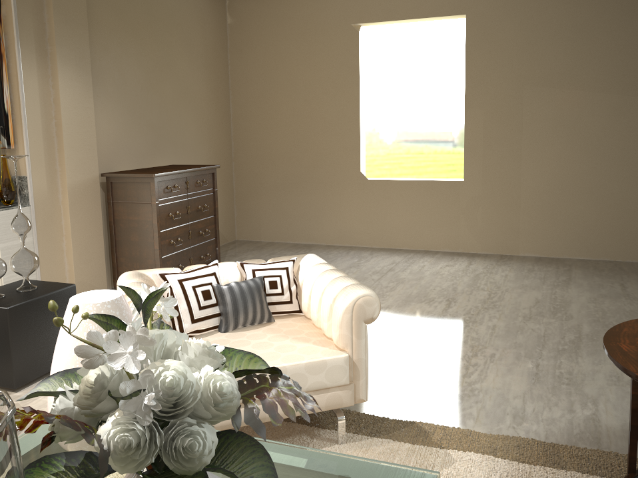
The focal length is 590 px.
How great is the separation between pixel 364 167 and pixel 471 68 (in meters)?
1.25

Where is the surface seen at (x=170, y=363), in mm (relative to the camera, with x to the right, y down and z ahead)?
(-253, 212, 1018)

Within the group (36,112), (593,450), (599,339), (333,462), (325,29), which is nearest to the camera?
(593,450)

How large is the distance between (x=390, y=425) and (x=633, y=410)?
31.7 inches

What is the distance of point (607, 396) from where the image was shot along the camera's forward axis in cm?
239

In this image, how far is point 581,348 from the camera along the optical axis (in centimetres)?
288

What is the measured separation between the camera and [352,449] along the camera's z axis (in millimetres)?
2024

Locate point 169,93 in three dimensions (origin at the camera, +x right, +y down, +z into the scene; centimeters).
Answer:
(-118, -115, 460)

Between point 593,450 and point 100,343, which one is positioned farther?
point 593,450

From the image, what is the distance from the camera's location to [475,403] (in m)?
2.35

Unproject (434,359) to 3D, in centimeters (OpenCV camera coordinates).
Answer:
(54, 56, 279)

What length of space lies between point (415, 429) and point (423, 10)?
145 inches

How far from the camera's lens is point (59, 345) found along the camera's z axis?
1.40 metres

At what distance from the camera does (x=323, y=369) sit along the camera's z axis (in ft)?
6.40

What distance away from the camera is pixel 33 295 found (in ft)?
8.61

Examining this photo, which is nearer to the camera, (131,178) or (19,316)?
(19,316)

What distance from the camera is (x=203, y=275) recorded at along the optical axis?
2.18m

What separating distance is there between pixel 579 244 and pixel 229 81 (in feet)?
11.0

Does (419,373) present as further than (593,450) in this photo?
Yes

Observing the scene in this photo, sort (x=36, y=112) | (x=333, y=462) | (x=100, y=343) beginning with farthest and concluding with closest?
(x=333, y=462), (x=36, y=112), (x=100, y=343)

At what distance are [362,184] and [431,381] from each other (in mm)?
2869

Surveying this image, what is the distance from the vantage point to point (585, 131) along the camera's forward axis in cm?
450

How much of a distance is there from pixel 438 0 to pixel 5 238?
3.61 meters
